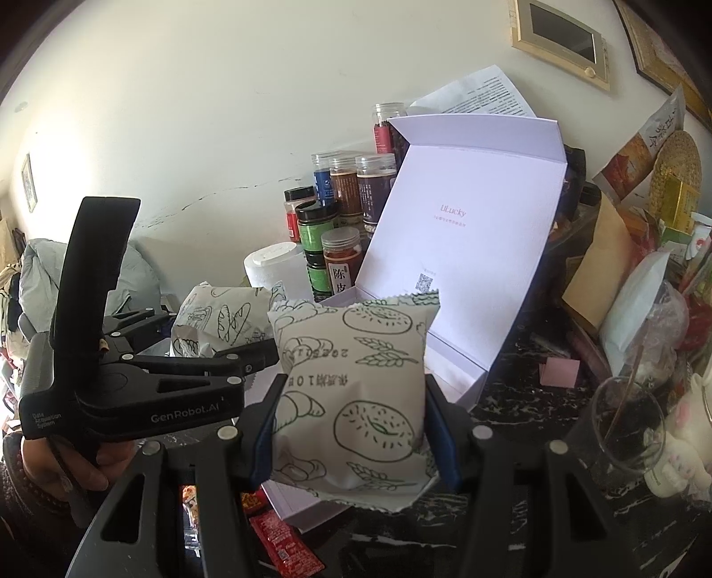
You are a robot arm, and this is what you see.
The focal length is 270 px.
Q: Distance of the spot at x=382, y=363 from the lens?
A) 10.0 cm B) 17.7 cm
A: A
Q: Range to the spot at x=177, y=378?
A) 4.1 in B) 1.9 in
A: A
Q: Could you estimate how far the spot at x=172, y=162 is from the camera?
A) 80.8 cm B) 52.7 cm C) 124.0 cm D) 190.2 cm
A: B
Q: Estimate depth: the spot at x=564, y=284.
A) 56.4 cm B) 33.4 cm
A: B
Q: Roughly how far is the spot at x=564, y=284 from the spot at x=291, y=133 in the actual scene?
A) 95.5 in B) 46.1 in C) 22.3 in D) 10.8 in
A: C
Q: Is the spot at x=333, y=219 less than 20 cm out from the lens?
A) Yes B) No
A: B
